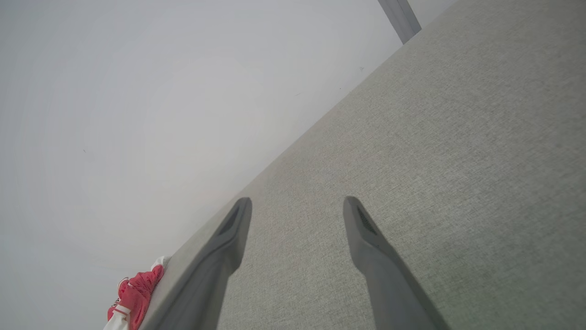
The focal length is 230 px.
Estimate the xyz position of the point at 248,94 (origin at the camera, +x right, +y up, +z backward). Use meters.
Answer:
(-0.106, 0.170, -0.544)

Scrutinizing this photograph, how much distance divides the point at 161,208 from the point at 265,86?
0.519 metres

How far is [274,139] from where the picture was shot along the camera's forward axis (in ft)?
2.013

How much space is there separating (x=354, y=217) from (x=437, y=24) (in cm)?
37.9

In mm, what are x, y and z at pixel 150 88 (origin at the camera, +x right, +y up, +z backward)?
(-334, 180, -519)

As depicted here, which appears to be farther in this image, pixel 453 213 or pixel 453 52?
pixel 453 52

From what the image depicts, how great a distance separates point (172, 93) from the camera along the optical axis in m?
0.529

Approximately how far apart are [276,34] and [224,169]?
38.1 cm

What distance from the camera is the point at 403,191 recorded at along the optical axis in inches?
7.76

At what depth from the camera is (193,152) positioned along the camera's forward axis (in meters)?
0.618

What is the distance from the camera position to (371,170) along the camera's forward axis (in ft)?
0.773

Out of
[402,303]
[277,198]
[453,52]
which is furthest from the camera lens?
[277,198]

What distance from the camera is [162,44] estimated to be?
0.473 metres

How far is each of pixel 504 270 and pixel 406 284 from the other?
0.115 meters

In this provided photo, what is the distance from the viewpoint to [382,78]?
335 mm

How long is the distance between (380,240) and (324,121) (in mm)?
325

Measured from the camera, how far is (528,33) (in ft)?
0.638

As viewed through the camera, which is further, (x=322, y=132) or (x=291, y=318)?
(x=322, y=132)

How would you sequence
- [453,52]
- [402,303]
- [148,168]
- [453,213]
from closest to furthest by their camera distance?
[402,303] < [453,213] < [453,52] < [148,168]

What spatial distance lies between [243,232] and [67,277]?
1.244m

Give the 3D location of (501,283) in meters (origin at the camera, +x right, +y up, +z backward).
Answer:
(0.125, -0.071, -0.126)

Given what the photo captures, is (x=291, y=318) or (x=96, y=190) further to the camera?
(x=96, y=190)

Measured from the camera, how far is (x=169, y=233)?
78.3 centimetres
